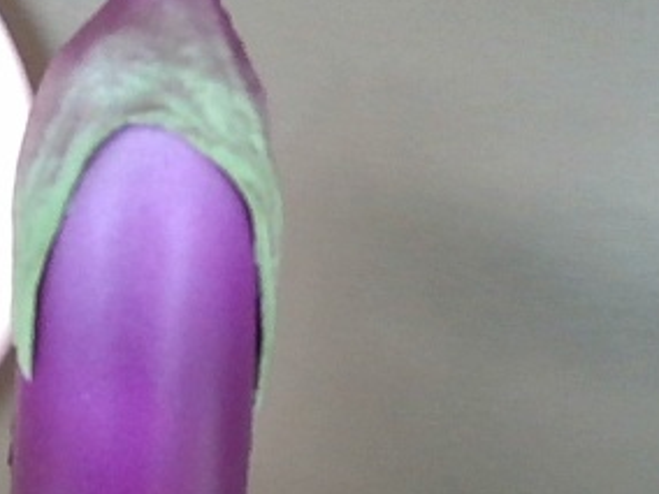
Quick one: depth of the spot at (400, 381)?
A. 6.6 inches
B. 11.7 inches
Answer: B.
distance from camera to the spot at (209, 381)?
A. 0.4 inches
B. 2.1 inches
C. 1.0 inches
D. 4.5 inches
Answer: D.
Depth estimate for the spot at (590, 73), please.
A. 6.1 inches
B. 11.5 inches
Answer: B.
